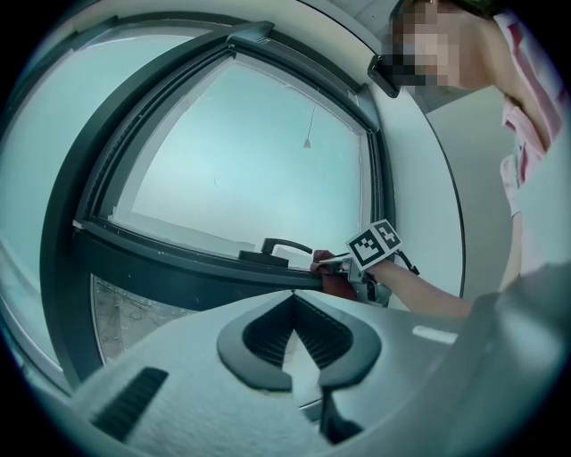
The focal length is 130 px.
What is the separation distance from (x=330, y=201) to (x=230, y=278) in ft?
1.28

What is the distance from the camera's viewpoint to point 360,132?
0.59 m

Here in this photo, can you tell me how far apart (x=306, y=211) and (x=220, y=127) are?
0.35 m

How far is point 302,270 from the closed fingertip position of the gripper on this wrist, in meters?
0.22

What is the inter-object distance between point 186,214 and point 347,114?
30.44 inches

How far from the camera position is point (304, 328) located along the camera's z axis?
0.295 feet

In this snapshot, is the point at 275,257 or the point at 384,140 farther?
the point at 384,140

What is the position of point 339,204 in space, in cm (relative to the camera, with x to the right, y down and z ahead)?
(19.0, -8.0, 47.9)

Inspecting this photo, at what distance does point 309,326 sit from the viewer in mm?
85

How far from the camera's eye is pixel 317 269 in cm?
33.4

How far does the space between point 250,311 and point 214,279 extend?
0.598ft

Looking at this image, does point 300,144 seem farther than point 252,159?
Yes

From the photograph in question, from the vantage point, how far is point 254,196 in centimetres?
33.5

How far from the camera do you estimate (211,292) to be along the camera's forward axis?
211 mm

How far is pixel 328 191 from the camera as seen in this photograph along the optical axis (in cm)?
45.9

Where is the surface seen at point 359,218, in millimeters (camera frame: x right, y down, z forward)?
(302, -34, 528)

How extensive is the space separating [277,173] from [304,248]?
22.3 cm

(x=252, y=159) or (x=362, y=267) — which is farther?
(x=252, y=159)

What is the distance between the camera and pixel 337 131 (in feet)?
1.76

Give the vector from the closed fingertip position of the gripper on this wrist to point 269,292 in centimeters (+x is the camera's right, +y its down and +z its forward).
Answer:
(-4.6, 8.3, 15.0)

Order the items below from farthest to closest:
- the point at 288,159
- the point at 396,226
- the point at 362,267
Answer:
the point at 396,226
the point at 288,159
the point at 362,267

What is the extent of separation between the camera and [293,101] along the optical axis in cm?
43.8

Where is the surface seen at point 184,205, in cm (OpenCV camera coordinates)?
(-23.4, -4.6, 25.8)

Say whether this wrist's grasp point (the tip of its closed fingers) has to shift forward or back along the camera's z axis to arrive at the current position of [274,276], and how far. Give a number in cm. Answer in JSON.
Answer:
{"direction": "forward", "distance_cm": 15.6}

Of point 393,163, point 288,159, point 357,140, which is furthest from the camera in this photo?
point 357,140

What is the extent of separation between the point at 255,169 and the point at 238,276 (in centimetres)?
27.1

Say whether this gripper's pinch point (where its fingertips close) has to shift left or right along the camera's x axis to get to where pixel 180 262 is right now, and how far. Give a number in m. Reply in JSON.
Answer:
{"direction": "left", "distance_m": 0.182}
